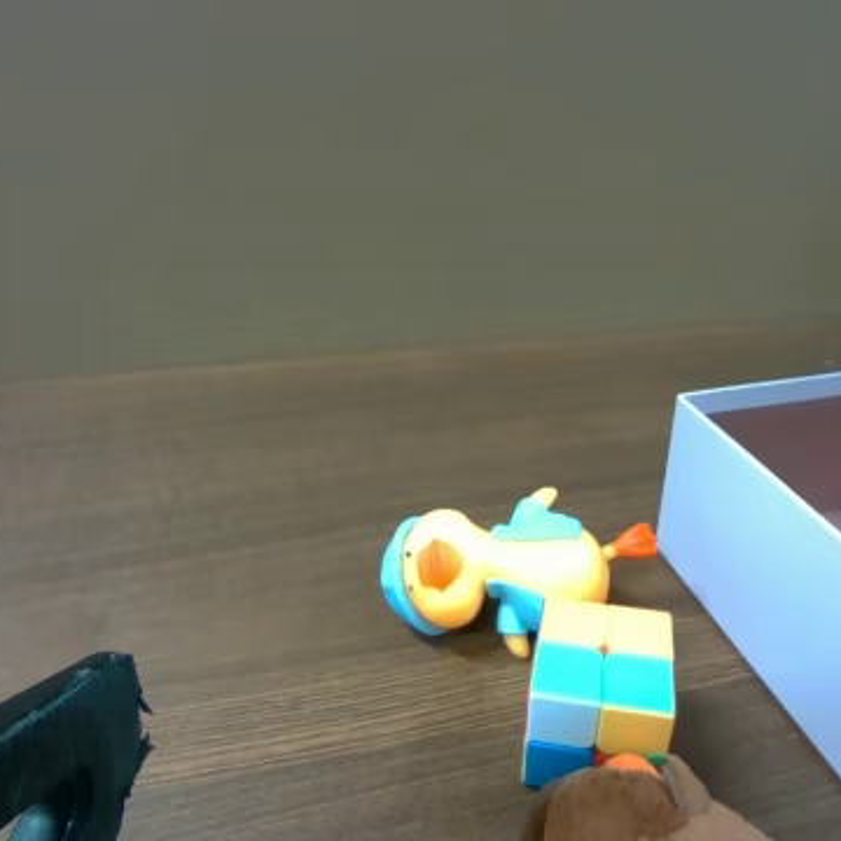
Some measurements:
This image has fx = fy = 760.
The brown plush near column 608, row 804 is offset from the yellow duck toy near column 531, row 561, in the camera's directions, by 0.018 metres to the right, 0.045 metres down and 0.119 metres back.
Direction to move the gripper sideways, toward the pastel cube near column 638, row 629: right.
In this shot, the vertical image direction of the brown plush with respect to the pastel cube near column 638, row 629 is down.
